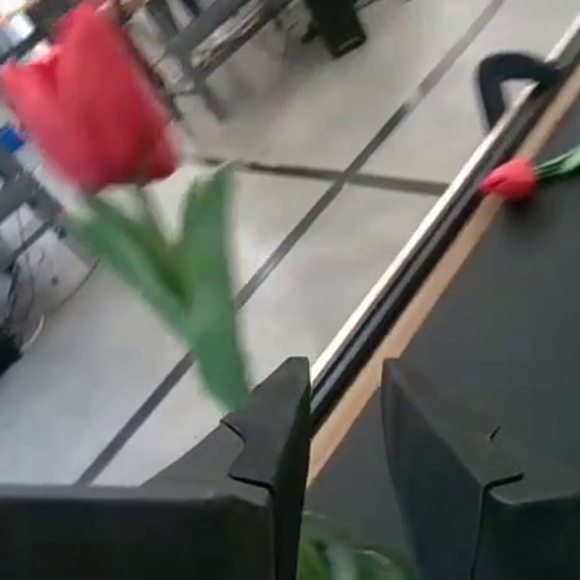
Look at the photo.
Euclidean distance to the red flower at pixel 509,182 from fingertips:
15.5 in.
